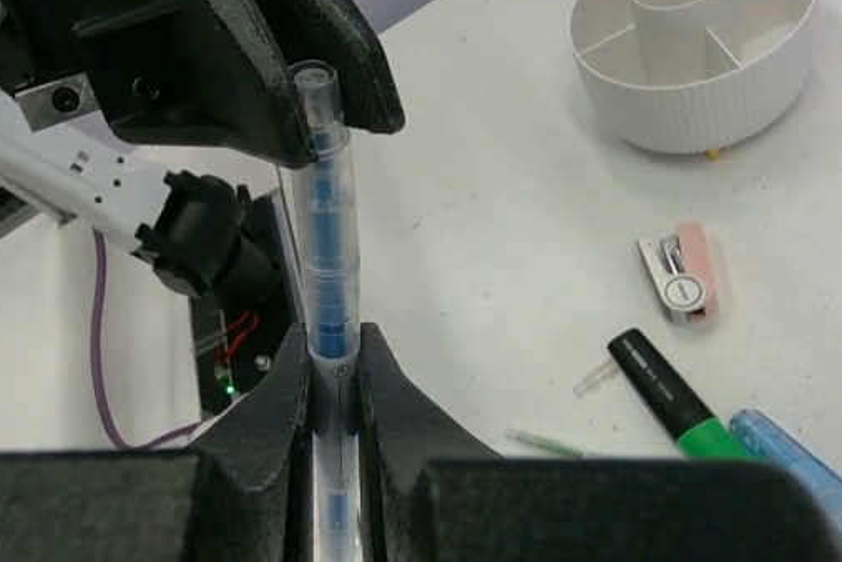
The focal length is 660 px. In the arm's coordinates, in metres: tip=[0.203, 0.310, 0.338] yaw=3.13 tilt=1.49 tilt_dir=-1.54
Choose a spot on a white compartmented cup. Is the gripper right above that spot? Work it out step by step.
White compartmented cup: pixel (690, 30)
Going straight down, the gripper lands at: (609, 543)
Gap right in the image: about 0.128 m
Gap up in the image: about 0.270 m
Image right, in the arm's axes = (cos(yaw), sin(yaw)) = (cos(3.13), sin(3.13)) = (-1.000, 0.012)
Image up, in the arm's axes = (-sin(yaw), cos(yaw)) = (-0.012, -1.000)
Move = gap right * image right + gap up * image up = 0.128 * (-1.000, 0.012) + 0.270 * (-0.012, -1.000) = (-0.131, -0.268) m
New position = tip + move = (0.203, 0.310) + (-0.131, -0.268) = (0.072, 0.042) m
Distance to move = sqrt((-0.131)^2 + (-0.268)^2) = 0.298 m
Lined up (within 0.02 m)? 0.298 >= 0.02, so no
